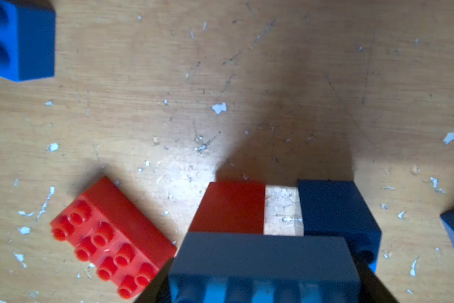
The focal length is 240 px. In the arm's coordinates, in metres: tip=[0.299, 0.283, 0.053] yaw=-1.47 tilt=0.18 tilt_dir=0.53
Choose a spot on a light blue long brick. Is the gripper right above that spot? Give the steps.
Light blue long brick: pixel (264, 254)
Where the gripper would land: (255, 269)
Error right in the image ≈ 0.004 m
Error up in the image ≈ 0.021 m
Image right, in the arm's axes = (cos(yaw), sin(yaw)) = (cos(-1.47), sin(-1.47)) = (0.101, -0.995)
Image up, in the arm's axes = (-sin(yaw), cos(yaw)) = (0.995, 0.101)
Move = error right · image right + error up · image up = 0.004 · (0.101, -0.995) + 0.021 · (0.995, 0.101) = (0.021, -0.002) m
New position = tip + move = (0.299, 0.283) + (0.021, -0.002) = (0.320, 0.281) m
Length of the move = √(0.021² + (-0.002)²) = 0.021 m
Lined up (within 0.02 m)? 0.021 ≥ 0.02, so no
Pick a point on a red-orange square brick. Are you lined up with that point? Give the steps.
Red-orange square brick: pixel (229, 208)
Where the gripper would land: (255, 269)
Error right in the image ≈ -0.014 m
Error up in the image ≈ 0.012 m
Image right, in the arm's axes = (cos(yaw), sin(yaw)) = (cos(-1.47), sin(-1.47)) = (0.101, -0.995)
Image up, in the arm's axes = (-sin(yaw), cos(yaw)) = (0.995, 0.101)
Move = error right · image right + error up · image up = -0.014 · (0.101, -0.995) + 0.012 · (0.995, 0.101) = (0.011, 0.015) m
New position = tip + move = (0.299, 0.283) + (0.011, 0.015) = (0.310, 0.298) m
Length of the move = √(0.011² + 0.015²) = 0.019 m
Lined up (within 0.02 m)? 0.019 < 0.02, so yes
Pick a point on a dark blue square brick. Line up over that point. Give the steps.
Dark blue square brick: pixel (333, 209)
Where the gripper would land: (255, 269)
Error right in the image ≈ 0.033 m
Error up in the image ≈ 0.016 m
Image right, in the arm's axes = (cos(yaw), sin(yaw)) = (cos(-1.47), sin(-1.47)) = (0.101, -0.995)
Image up, in the arm's axes = (-sin(yaw), cos(yaw)) = (0.995, 0.101)
Move = error right · image right + error up · image up = 0.033 · (0.101, -0.995) + 0.016 · (0.995, 0.101) = (0.019, -0.031) m
New position = tip + move = (0.299, 0.283) + (0.019, -0.031) = (0.318, 0.252) m
Length of the move = √(0.019² + (-0.031)²) = 0.036 m
Lined up before moving (within 0.02 m)? 0.036 ≥ 0.02, so no
